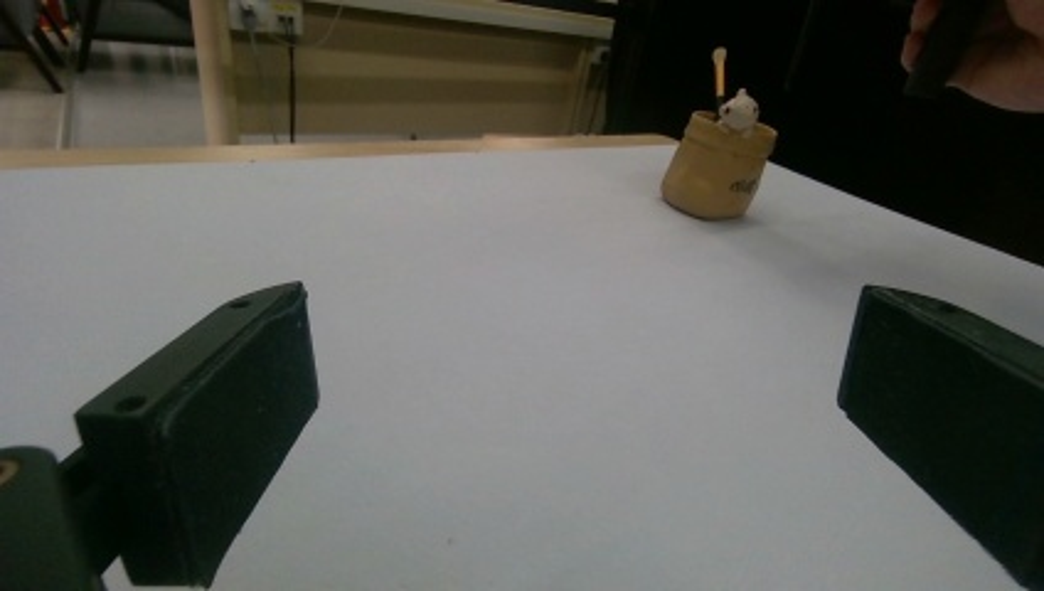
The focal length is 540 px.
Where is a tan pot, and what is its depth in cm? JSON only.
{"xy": [707, 188], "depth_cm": 44.5}
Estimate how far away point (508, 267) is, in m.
0.328
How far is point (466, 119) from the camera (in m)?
1.817
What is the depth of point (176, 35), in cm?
263.3
